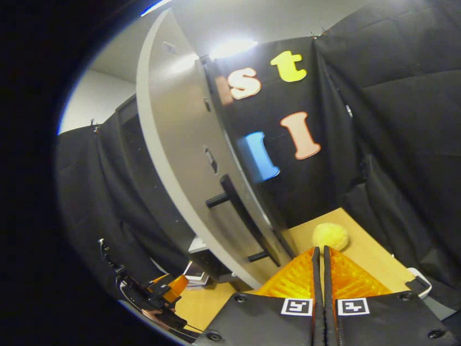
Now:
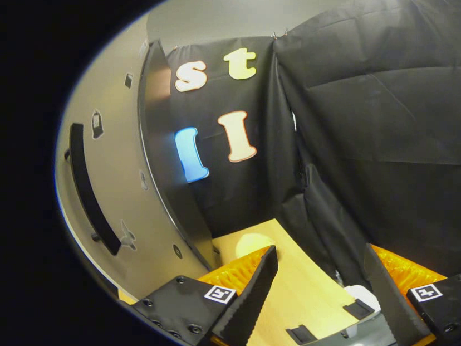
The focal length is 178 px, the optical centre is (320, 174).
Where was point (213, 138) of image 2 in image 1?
[278, 139]
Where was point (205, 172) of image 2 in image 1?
[276, 171]
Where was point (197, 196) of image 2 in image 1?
[271, 192]
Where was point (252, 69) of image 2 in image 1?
[302, 71]
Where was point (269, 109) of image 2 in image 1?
[326, 107]
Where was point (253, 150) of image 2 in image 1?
[317, 146]
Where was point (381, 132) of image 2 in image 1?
[436, 129]
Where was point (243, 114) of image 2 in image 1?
[304, 114]
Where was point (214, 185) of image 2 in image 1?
[284, 181]
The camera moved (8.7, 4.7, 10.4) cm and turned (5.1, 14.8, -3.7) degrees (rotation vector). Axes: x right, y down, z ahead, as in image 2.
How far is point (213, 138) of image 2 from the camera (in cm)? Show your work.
Same point in image 1: (278, 139)
Lens distortion: too large to triangulate
Depth: about 77.4 cm
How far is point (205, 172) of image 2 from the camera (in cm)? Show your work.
Same point in image 1: (276, 171)
Lens distortion: too large to triangulate
Depth: about 74.4 cm
